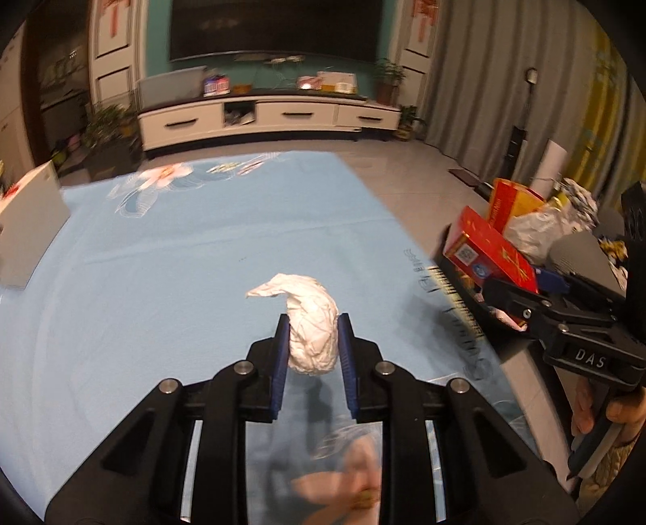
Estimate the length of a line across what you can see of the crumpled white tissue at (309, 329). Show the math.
Actual size ≈ 5.5 cm
Edges: (276, 274), (333, 368)
Size in the image = √((333 − 276)² + (368 − 274)²) = 110 px
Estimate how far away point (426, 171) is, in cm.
163.4
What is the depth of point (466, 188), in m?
1.533
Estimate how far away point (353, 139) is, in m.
1.866
